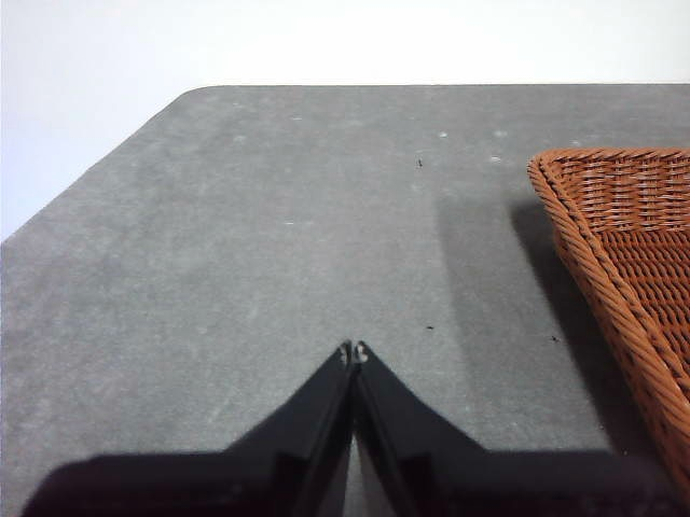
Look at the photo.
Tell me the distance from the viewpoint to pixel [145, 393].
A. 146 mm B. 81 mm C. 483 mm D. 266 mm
D
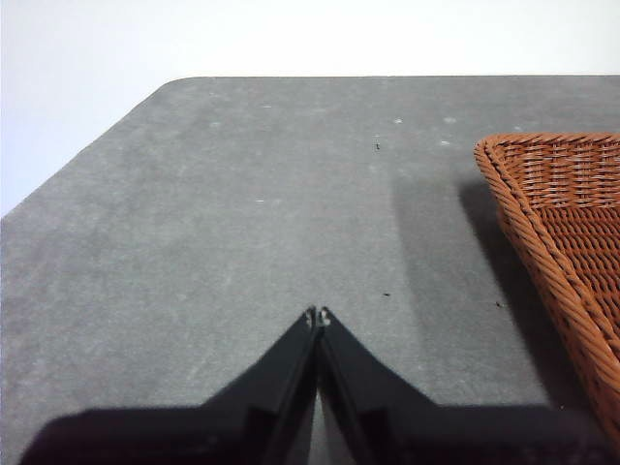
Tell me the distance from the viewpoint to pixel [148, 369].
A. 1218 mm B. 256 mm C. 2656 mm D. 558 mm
B
